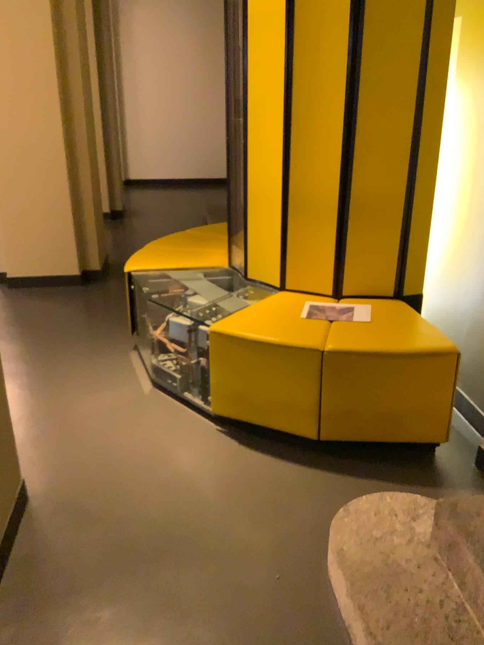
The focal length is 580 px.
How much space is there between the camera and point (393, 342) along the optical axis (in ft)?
7.37

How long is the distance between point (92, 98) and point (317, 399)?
3.19m

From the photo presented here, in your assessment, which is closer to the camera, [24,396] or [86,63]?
[24,396]

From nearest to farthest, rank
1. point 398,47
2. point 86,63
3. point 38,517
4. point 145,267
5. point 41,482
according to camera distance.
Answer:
point 38,517
point 41,482
point 398,47
point 145,267
point 86,63

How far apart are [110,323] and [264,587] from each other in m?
2.38

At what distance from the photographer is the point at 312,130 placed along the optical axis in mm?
2546

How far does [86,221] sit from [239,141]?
2092 millimetres

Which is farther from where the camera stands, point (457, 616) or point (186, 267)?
point (186, 267)

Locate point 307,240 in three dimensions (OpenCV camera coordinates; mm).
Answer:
(310, -389, 2734)

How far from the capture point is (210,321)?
2658 millimetres

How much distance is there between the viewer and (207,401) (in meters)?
2.63

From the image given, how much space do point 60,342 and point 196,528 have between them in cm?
187

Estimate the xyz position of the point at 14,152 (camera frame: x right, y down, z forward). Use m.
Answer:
(-1.65, -1.23, 4.16)

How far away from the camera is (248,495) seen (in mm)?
2159

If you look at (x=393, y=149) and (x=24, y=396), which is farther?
(x=24, y=396)

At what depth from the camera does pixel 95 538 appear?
76.3 inches

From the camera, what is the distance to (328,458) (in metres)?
2.39

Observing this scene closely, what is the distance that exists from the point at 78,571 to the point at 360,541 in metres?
0.88

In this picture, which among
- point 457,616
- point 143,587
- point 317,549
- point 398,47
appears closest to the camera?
point 457,616

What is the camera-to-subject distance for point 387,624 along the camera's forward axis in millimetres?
1469

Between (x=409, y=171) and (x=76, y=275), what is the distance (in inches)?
115

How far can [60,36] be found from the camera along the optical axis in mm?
3989

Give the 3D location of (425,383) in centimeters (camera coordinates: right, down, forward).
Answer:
(73, 24, 227)
